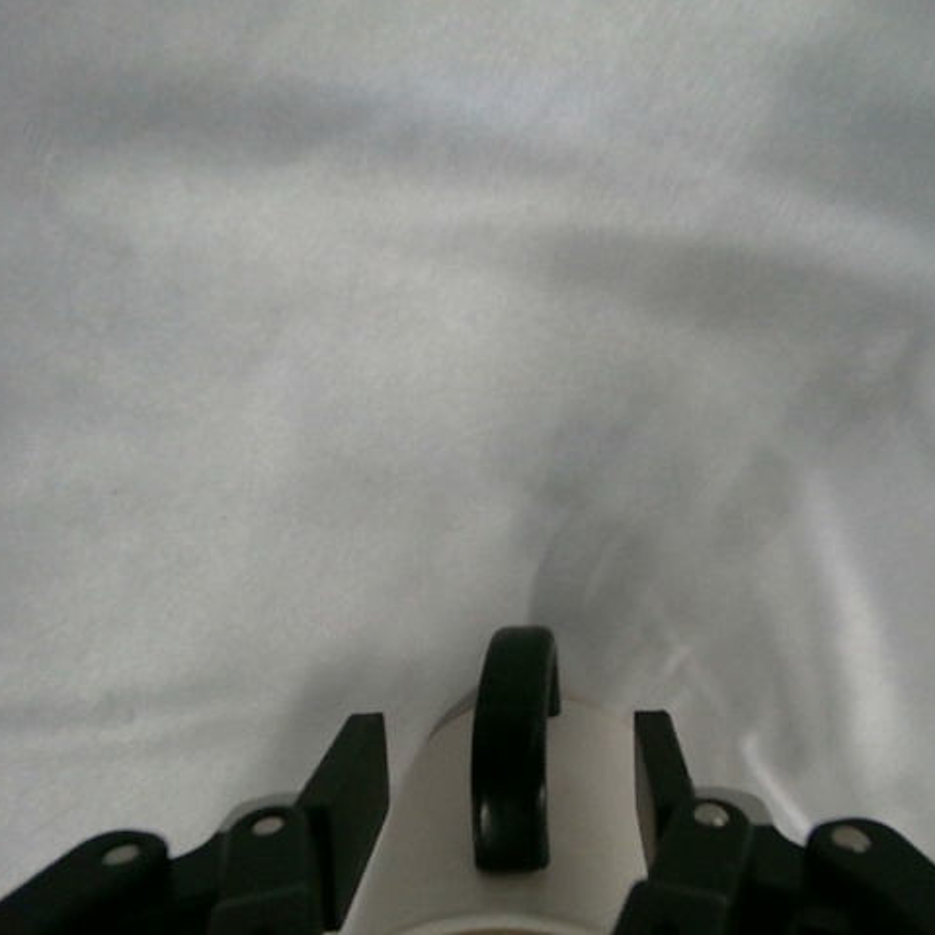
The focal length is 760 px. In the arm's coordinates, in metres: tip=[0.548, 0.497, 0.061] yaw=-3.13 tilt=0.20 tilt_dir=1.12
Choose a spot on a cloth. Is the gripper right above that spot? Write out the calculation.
Cloth: pixel (725, 340)
Going straight down, the gripper lands at: (509, 744)
Offset right in the picture ≈ 0.049 m
Offset up in the picture ≈ 0.080 m
Picture right, in the arm's axes = (cos(yaw), sin(yaw)) = (cos(-3.13), sin(-3.13)) = (-1.000, -0.012)
Picture up, in the arm's axes = (-sin(yaw), cos(yaw)) = (0.012, -1.000)
Move = offset right * picture right + offset up * picture up = 0.049 * (-1.000, -0.012) + 0.080 * (0.012, -1.000) = (-0.048, -0.081) m
Goal = tip + move = (0.548, 0.497) + (-0.048, -0.081) = (0.500, 0.416) m
Distance to move = sqrt((-0.048)^2 + (-0.081)^2) = 0.094 m
Lined up (within 0.02 m)? 0.094 >= 0.02, so no
